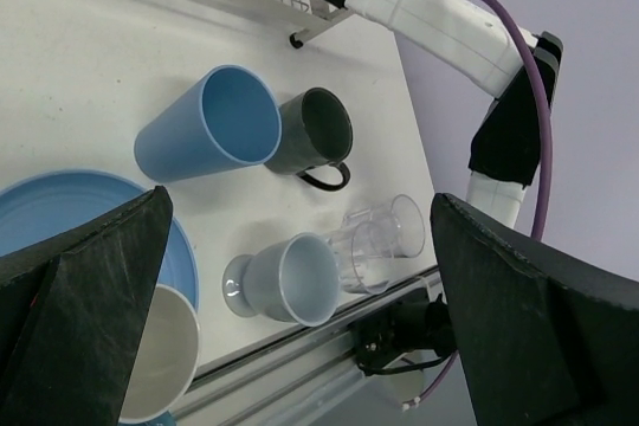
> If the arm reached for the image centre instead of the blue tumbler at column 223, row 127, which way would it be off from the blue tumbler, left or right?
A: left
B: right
B
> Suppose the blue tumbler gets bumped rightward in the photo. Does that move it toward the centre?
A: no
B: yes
B
